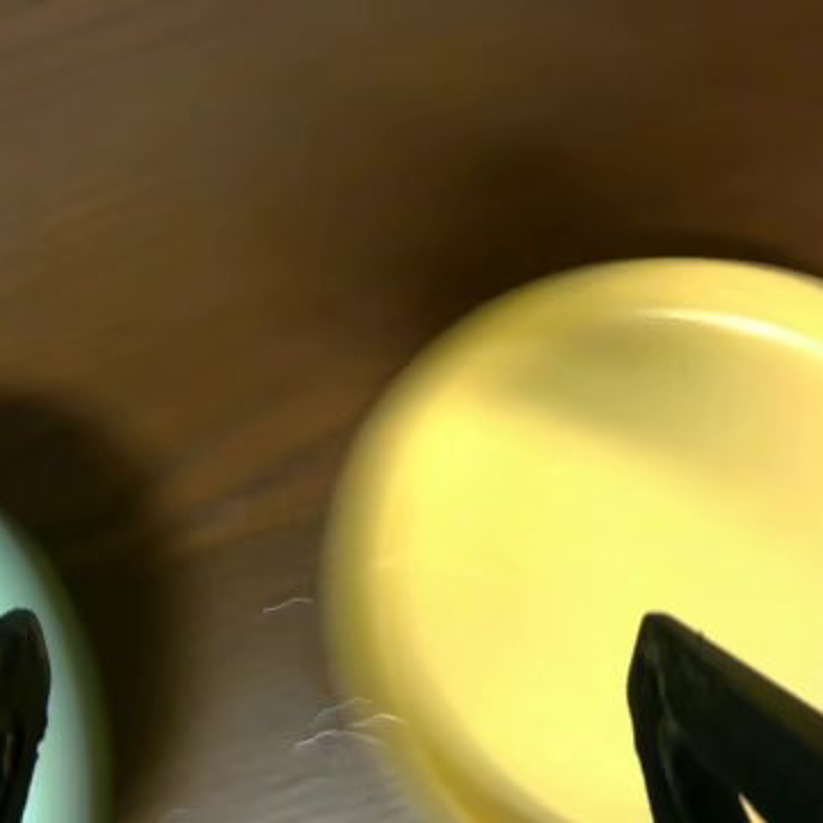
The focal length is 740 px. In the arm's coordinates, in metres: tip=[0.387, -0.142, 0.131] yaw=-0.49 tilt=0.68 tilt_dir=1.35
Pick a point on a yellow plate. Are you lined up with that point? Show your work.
Yellow plate: pixel (680, 526)
Spot straight below the gripper: (426, 621)
Gap right in the picture: about 0.076 m
Gap up in the picture: about 0.028 m
Picture right, in the arm's axes = (cos(yaw), sin(yaw)) = (cos(-0.49), sin(-0.49)) = (0.882, -0.471)
Picture up, in the arm's axes = (-sin(yaw), cos(yaw)) = (0.471, 0.882)
Move = gap right * picture right + gap up * picture up = 0.076 * (0.882, -0.471) + 0.028 * (0.471, 0.882) = (0.080, -0.011) m
Goal = tip + move = (0.387, -0.142) + (0.080, -0.011) = (0.467, -0.153) m
Length of the move = sqrt(0.080^2 + (-0.011)^2) = 0.081 m
Lined up (within 0.02 m)? 0.081 >= 0.02, so no
